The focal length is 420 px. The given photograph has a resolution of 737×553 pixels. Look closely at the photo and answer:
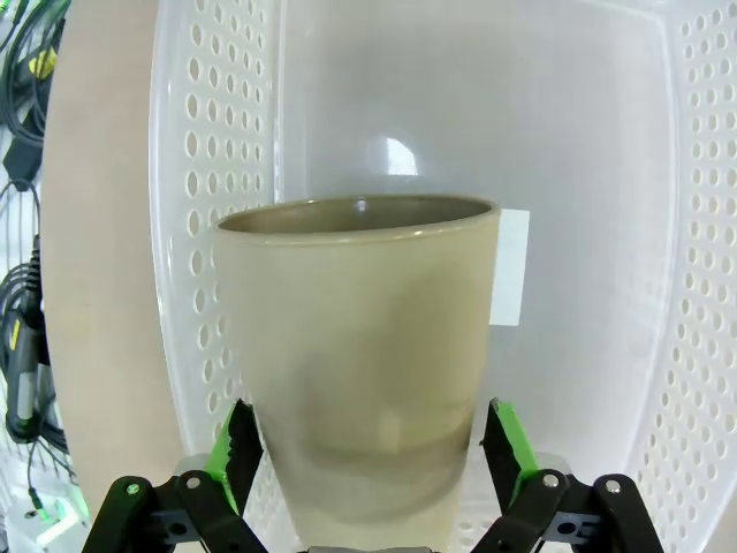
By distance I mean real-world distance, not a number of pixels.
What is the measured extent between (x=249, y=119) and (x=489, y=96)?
105mm

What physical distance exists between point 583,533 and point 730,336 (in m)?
0.11

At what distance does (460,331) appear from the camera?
0.310 feet

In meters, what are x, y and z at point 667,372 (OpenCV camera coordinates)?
(0.152, 0.041, 0.173)

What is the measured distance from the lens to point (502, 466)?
0.359 ft

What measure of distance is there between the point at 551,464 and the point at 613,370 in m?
0.11

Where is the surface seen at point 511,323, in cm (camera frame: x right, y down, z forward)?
(6.5, 1.4, 18.4)

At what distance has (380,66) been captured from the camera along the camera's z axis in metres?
0.17

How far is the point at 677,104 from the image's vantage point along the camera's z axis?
15.6 cm

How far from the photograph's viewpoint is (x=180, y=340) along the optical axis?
0.11m

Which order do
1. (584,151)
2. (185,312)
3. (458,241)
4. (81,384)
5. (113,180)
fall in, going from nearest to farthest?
1. (458,241)
2. (185,312)
3. (584,151)
4. (113,180)
5. (81,384)

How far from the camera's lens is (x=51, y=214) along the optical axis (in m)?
0.20

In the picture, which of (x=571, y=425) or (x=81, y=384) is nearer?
(x=571, y=425)

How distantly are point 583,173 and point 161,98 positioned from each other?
172mm

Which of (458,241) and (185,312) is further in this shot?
(185,312)

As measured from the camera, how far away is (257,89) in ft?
0.51

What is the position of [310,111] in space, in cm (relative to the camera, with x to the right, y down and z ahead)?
(-2.8, -8.3, 17.9)

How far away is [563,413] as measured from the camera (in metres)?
0.19

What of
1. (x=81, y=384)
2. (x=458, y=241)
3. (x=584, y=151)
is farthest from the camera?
(x=81, y=384)

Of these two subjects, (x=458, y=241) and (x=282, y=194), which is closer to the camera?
(x=458, y=241)

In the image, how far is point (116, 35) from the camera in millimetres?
180

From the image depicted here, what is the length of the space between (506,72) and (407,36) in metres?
0.05

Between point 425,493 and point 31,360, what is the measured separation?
44.8 cm
